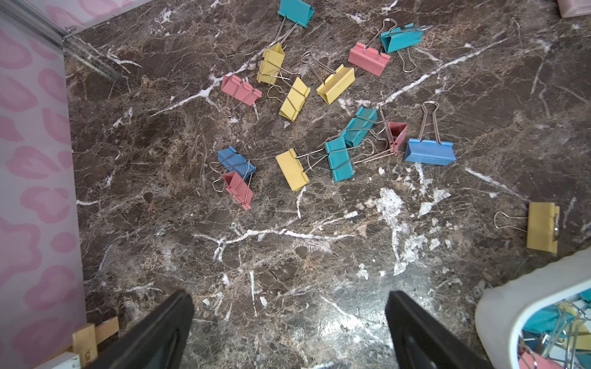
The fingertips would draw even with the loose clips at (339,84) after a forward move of 25.1 centimeters.
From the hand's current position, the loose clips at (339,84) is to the right.
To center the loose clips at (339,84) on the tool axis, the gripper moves 7.0 centimeters right and 7.4 centimeters up.
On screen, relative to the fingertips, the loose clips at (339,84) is higher.
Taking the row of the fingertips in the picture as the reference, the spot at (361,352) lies below it.
